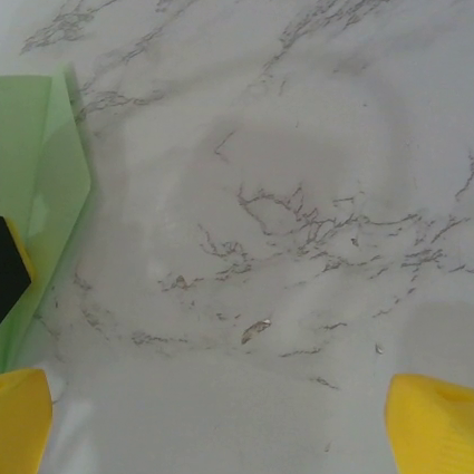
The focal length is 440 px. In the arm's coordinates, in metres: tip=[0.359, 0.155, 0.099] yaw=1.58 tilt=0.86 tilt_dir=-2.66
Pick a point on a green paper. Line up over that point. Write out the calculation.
Green paper: pixel (1, 138)
Where the gripper would land: (326, 382)
Offset right in the picture ~ -0.183 m
Offset up in the picture ~ 0.138 m
Picture right, in the arm's axes = (cos(yaw), sin(yaw)) = (cos(1.58), sin(1.58)) = (-0.009, 1.000)
Picture up, in the arm's axes = (-sin(yaw), cos(yaw)) = (-1.000, -0.009)
Move = offset right * picture right + offset up * picture up = -0.183 * (-0.009, 1.000) + 0.138 * (-1.000, -0.009) = (-0.136, -0.184) m
Target = tip + move = (0.359, 0.155) + (-0.136, -0.184) = (0.223, -0.029) m
Distance to move = sqrt((-0.136)**2 + (-0.184)**2) = 0.229 m
Lined up to begin with (within 0.02 m)? 0.229 >= 0.02, so no
